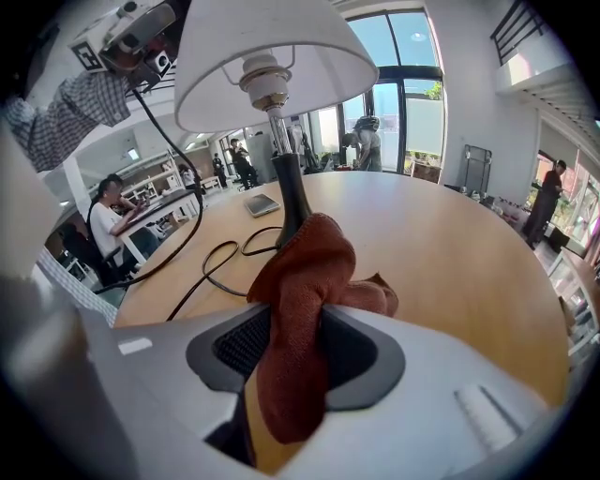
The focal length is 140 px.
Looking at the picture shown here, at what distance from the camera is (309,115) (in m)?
3.201

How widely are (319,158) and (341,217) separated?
4.219m

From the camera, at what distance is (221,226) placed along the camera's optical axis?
0.333m

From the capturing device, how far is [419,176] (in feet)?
7.171

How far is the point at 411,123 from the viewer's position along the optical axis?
1996mm

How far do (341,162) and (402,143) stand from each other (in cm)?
159.4

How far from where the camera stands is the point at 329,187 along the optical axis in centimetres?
44.5

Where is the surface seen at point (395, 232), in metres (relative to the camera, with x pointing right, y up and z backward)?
(0.166, 0.006, -0.214)

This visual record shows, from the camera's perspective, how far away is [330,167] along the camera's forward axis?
135.90 inches

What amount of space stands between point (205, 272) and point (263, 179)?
5.038 meters

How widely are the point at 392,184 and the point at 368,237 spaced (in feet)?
1.138

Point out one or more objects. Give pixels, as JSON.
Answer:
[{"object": "rust-brown cloth", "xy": [301, 280]}, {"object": "shade", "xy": [273, 47]}]

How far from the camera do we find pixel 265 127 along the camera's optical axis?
3.903 m

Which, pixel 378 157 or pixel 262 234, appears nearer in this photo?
pixel 262 234

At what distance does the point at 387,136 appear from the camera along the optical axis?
244.3 centimetres

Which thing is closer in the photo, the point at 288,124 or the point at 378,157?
the point at 378,157

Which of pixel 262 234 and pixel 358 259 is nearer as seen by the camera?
pixel 358 259

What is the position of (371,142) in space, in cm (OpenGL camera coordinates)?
(121.2, 154.9, -191.5)
